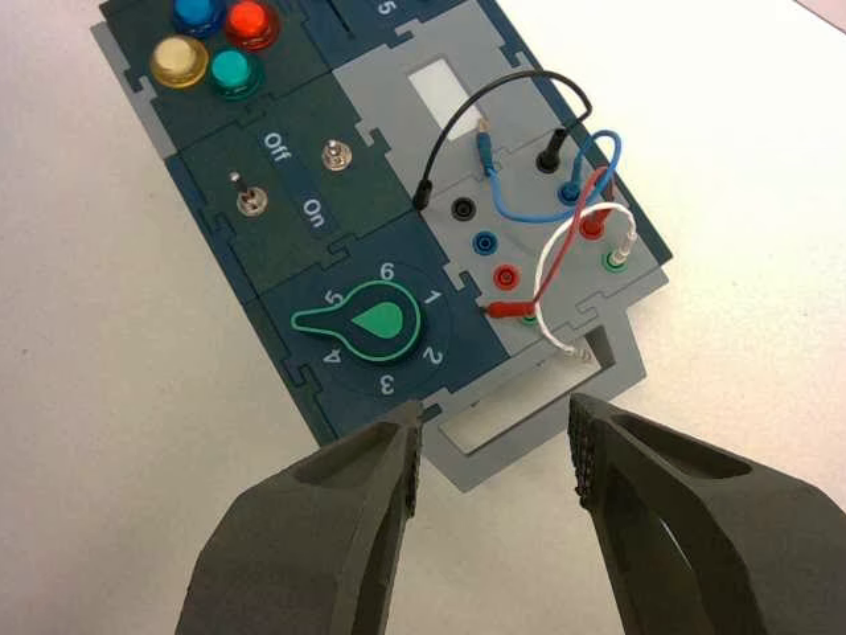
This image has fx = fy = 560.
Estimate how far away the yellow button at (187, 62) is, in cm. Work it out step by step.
Physical size ≈ 3.1 cm
Edges: (151, 62), (208, 62)
Size in pixels = 208 - 151 = 57 px
Depth = focal length × physical size / size in pixels = 560 × 3.1 / 57 = 30.5 cm
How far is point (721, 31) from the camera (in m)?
0.44
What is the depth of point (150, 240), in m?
0.40
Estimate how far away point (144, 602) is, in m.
0.36
